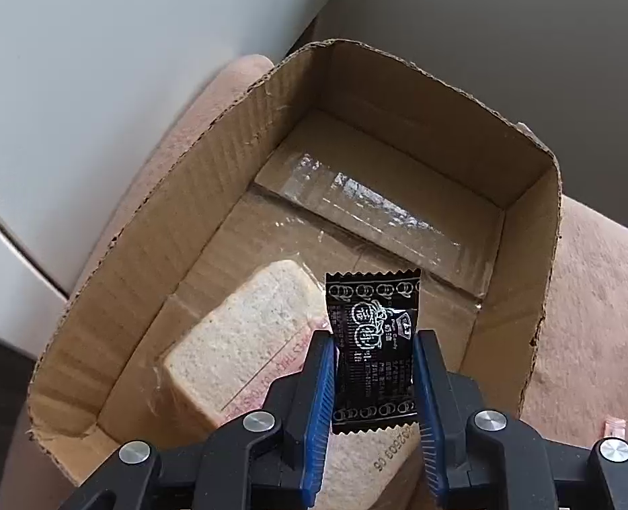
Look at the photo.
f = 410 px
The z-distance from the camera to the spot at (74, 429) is 14.8 cm.
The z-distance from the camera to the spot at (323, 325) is 17.4 cm.
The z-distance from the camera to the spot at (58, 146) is 16.2 cm.
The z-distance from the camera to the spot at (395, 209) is 24.6 cm.
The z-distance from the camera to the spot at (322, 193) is 24.0 cm.
